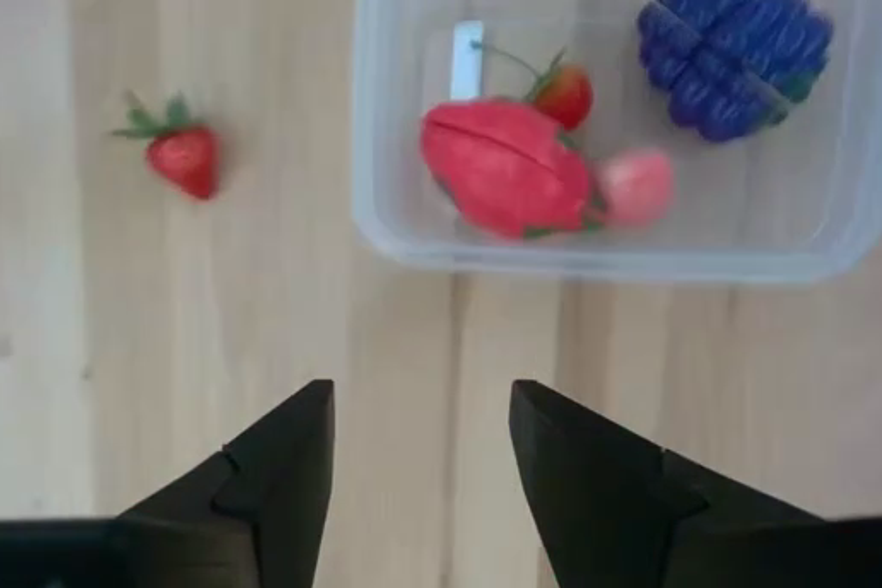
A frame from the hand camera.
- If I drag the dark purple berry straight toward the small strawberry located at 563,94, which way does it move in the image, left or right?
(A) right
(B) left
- B
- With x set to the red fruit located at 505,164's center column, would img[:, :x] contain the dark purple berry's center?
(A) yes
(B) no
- B
